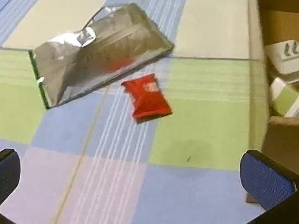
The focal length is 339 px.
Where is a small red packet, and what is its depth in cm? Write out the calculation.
Pixel: (146, 98)
Edge pixels: (131, 102), (162, 93)
Apparent size = √((162 − 131)² + (102 − 93)²) = 32 px
True size ≈ 4.0 cm
Depth = focal length × true size / apparent size = 339 × 4.0 / 32 = 42.4 cm
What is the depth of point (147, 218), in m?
0.310
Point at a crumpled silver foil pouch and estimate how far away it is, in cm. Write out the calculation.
Pixel: (100, 51)
Edge pixels: (37, 80), (154, 22)
Apparent size = √((154 − 37)² + (80 − 22)²) = 131 px
True size ≈ 18.1 cm
Depth = focal length × true size / apparent size = 339 × 18.1 / 131 = 46.8 cm
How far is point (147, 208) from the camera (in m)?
0.318
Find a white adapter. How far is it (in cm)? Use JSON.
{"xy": [289, 60], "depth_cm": 39.0}
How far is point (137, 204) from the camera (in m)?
0.323
